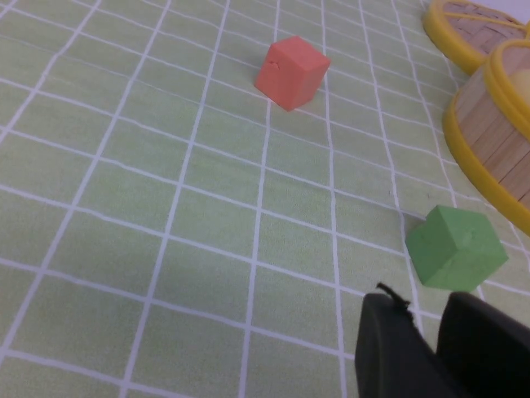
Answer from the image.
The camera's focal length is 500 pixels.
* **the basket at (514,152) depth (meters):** 0.354
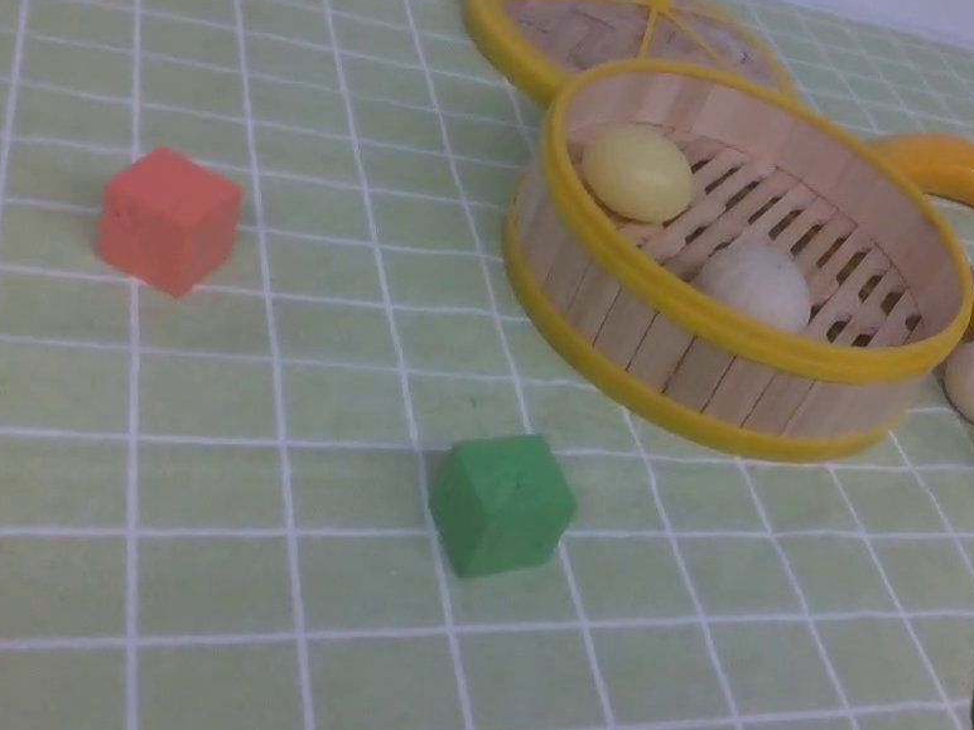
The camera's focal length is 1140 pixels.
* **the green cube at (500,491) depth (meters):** 0.378
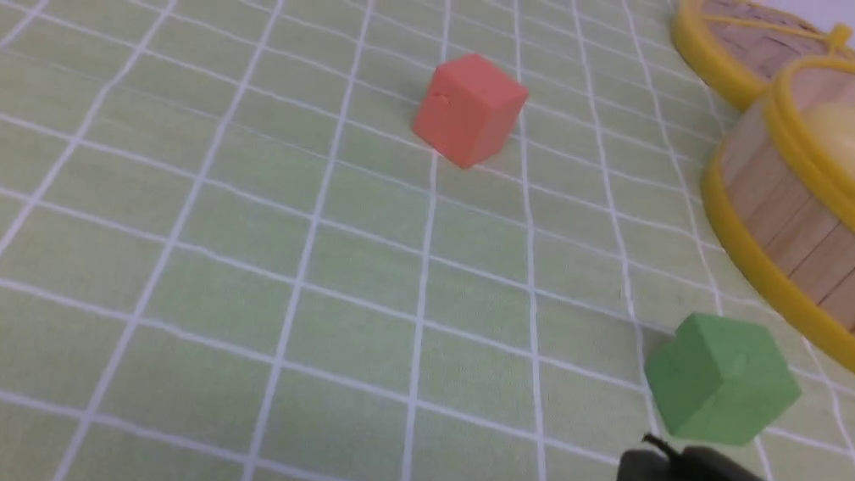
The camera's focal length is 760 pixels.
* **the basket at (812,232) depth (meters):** 0.355
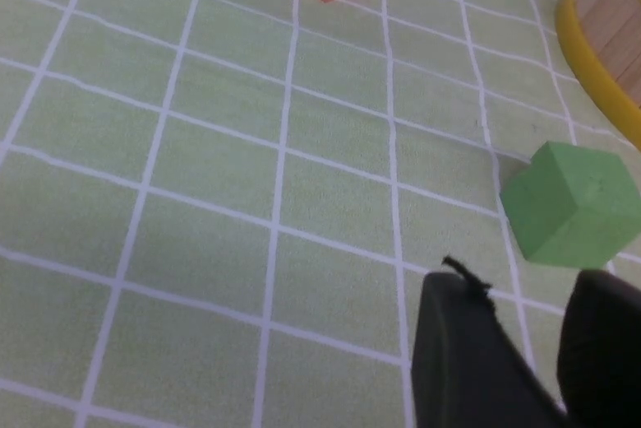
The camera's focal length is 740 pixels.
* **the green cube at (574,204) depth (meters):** 0.271
